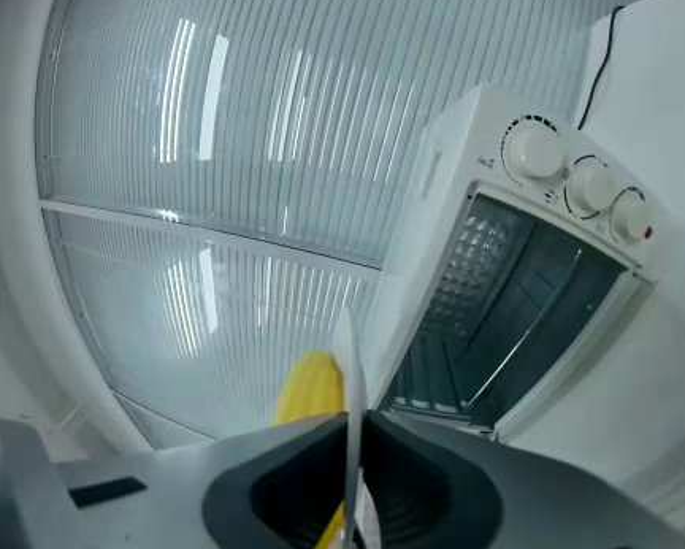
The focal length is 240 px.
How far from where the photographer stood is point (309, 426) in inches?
3.24

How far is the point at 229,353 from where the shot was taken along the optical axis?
70.4cm

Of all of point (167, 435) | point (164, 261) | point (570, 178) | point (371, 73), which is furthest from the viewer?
point (167, 435)

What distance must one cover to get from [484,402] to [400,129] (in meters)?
0.51

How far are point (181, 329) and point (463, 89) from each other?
0.96 meters

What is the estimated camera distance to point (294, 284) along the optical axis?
56.3cm

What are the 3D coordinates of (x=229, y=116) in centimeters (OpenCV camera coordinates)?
(-23.2, -32.3, 42.7)

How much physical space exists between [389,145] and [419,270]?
317 mm

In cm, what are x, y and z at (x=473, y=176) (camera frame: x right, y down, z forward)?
(9.4, -7.3, 15.6)

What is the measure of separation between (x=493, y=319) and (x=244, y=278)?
57.3cm

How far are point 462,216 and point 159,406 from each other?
155.5 centimetres

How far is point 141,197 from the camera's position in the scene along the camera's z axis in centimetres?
52.7

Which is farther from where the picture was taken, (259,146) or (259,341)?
(259,341)

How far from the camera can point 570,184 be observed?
0.14 metres

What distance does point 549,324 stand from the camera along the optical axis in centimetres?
26.7

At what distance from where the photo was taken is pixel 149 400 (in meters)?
1.00

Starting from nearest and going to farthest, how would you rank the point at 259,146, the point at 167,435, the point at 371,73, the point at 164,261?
the point at 371,73
the point at 259,146
the point at 164,261
the point at 167,435

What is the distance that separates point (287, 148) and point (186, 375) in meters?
0.89

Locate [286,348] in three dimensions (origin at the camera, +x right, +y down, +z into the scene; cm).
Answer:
(-16.1, 20.7, 65.4)

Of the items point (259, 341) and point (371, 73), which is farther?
point (259, 341)

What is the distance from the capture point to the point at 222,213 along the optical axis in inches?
20.35

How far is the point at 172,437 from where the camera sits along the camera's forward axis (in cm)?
117.8

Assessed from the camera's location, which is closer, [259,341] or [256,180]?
[256,180]
